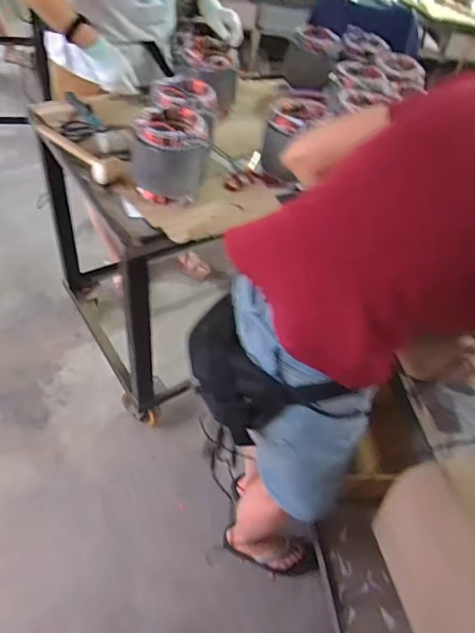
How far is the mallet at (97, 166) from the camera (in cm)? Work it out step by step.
Edge pixels: (37, 132), (126, 172)
True size ≈ 22.9 cm
Size in the image = √((126 − 37)² + (172 − 132)²) = 98 px
Focal length ≈ 460 px
Depth = focal length × true size ÷ size in the image = 460 × 22.9 ÷ 98 = 107.5 cm
